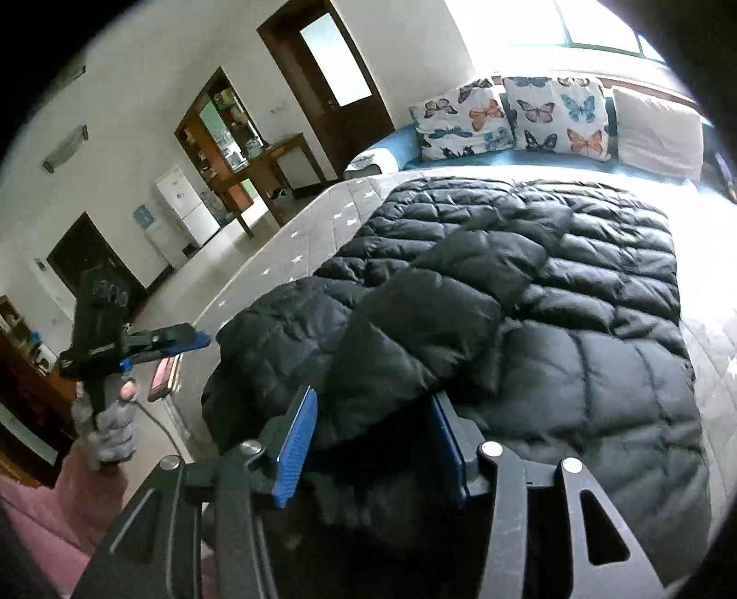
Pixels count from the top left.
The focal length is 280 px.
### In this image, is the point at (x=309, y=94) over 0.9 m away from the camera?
yes

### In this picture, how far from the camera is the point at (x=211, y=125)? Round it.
2.2 m

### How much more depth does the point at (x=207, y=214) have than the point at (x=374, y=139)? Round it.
1.1 m

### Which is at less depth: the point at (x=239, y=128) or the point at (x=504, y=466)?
the point at (x=504, y=466)

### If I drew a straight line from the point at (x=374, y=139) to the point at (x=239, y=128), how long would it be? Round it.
1.5 m

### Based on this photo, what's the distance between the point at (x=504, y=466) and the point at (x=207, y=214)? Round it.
3.7 m

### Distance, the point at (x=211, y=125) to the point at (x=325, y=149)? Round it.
1.6 m

